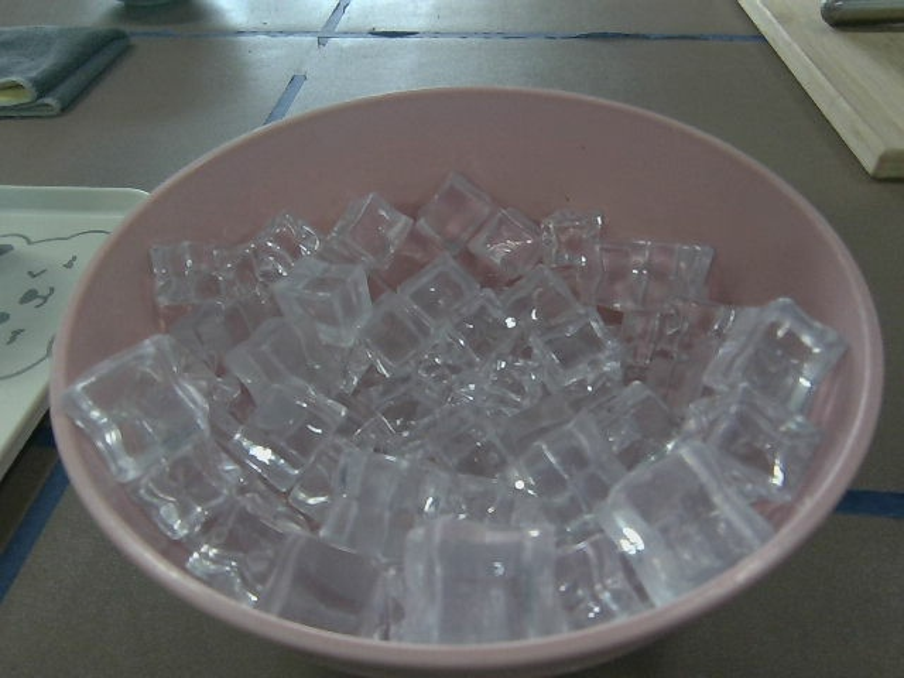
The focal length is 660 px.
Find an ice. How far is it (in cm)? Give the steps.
Location: (680, 526)
Edges: (626, 556), (725, 489)
Size in pixels = √((725 - 626)² + (556 - 489)²) = 120 px
True size ≈ 2.4 cm
Depth = focal length · true size / size in pixels = 660 · 2.4 / 120 = 13.2 cm
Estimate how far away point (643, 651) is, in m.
0.193
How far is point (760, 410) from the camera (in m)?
0.150
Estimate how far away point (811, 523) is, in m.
0.122
